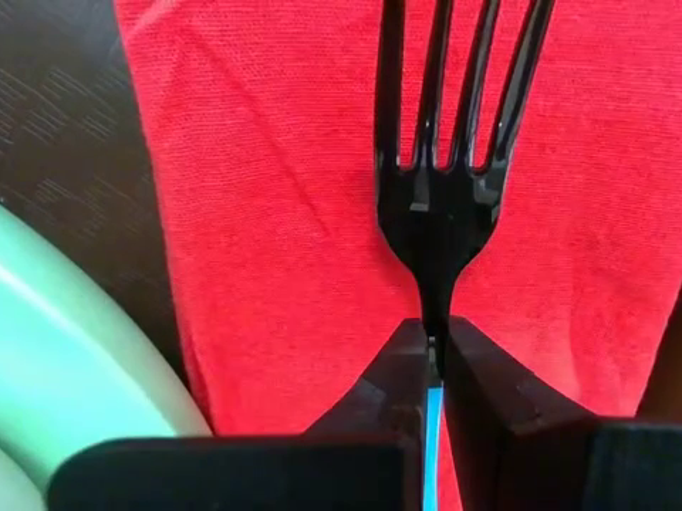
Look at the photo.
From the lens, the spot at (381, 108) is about 9.4 centimeters away.
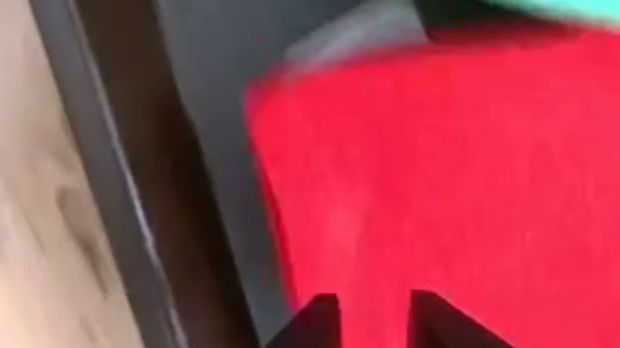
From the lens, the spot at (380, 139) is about 14.2 centimeters away.
